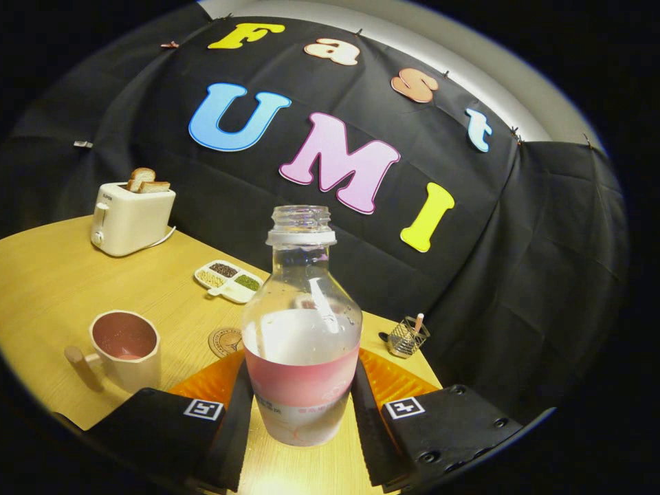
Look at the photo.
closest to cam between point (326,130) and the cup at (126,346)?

the cup at (126,346)

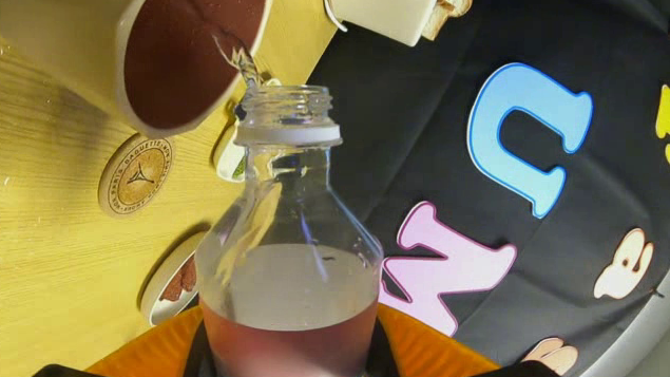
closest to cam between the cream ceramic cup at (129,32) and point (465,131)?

the cream ceramic cup at (129,32)

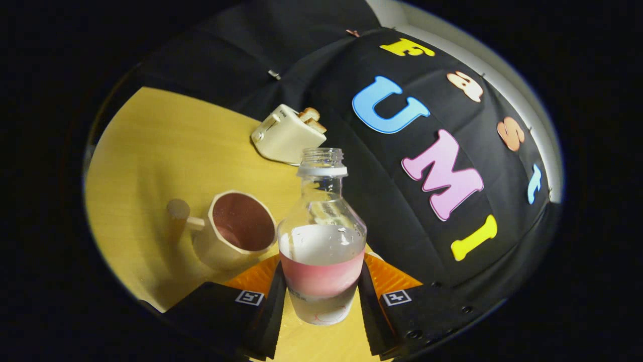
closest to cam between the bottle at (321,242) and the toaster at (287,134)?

the bottle

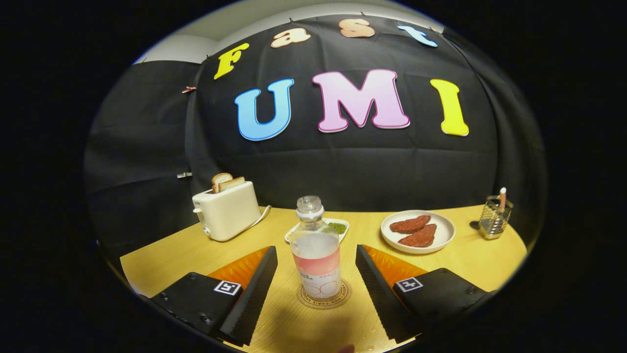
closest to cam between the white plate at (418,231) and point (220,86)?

the white plate at (418,231)

